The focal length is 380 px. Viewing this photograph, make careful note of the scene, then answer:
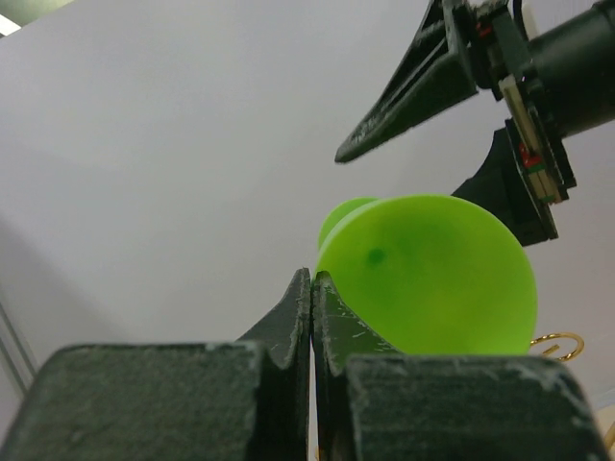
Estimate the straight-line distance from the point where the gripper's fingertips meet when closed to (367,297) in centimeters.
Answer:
4.0

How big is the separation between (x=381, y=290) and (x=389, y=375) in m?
0.15

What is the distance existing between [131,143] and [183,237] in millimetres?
175

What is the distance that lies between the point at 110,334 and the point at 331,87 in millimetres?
552

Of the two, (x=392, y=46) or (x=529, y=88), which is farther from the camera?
(x=392, y=46)

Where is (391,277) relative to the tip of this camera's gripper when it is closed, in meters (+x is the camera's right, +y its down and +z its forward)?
(0.036, 0.003, 0.028)

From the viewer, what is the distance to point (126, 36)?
59.9 cm

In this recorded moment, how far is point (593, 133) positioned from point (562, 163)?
497mm

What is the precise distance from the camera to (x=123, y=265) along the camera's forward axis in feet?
2.05

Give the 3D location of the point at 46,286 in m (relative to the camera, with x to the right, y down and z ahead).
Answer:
(-0.450, 0.094, 0.629)

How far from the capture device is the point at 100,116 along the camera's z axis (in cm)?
60.8

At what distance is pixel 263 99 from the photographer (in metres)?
0.59

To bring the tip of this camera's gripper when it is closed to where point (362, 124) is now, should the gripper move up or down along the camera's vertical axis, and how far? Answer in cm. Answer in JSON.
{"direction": "up", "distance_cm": 7.8}

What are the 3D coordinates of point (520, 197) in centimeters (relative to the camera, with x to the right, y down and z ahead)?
(12.3, -2.0, 22.1)

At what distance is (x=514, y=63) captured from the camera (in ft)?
0.58

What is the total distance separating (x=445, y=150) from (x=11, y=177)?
0.71m

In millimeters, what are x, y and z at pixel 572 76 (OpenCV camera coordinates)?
(125, -75, 179)

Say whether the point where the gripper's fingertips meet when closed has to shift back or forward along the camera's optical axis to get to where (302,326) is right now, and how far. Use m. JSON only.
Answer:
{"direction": "back", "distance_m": 0.059}

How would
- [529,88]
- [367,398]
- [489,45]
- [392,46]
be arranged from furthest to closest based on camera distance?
1. [392,46]
2. [489,45]
3. [529,88]
4. [367,398]

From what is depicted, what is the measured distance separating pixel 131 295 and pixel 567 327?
71.3 centimetres

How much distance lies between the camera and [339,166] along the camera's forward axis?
595mm

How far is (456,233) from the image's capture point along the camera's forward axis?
6.01 inches

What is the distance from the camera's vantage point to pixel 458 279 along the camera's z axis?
0.16m

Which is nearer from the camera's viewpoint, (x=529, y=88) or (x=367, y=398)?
(x=367, y=398)

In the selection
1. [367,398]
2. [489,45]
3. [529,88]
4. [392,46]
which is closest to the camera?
[367,398]

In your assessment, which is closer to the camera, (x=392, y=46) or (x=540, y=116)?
(x=540, y=116)

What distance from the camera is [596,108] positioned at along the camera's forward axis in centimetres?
18.5
